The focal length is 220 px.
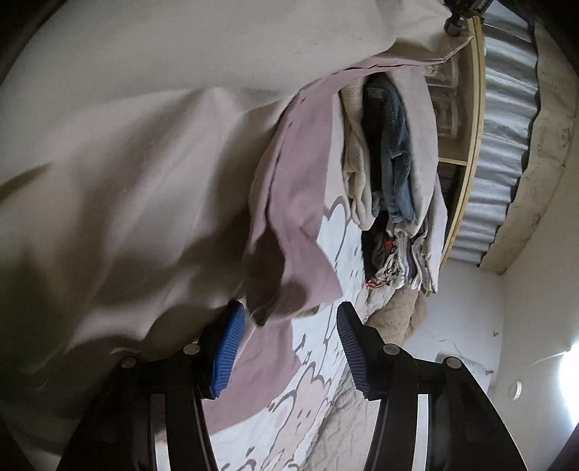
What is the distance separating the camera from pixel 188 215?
0.089 meters

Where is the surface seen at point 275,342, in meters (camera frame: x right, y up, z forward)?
(-0.014, -0.081, 0.180)

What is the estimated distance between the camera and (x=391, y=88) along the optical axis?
0.210 metres

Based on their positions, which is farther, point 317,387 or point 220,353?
point 317,387

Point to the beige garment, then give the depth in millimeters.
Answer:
(127,163), 65 millimeters

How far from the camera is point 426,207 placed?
14.19 inches

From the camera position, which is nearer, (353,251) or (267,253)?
(267,253)

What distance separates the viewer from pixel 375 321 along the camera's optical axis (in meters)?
0.864

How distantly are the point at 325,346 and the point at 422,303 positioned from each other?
900 millimetres

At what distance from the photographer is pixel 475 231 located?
1030mm

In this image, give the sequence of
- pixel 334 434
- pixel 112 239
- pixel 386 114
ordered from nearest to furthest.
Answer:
pixel 112 239
pixel 386 114
pixel 334 434

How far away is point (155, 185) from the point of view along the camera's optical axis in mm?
71

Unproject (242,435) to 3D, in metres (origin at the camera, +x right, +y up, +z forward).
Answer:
(-0.047, -0.183, 0.158)

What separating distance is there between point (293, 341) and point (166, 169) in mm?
204

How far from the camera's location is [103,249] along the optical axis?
6.3 centimetres

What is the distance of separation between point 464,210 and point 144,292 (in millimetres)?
976

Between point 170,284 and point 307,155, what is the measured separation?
134mm

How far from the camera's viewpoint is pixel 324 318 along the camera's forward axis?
1.031 ft
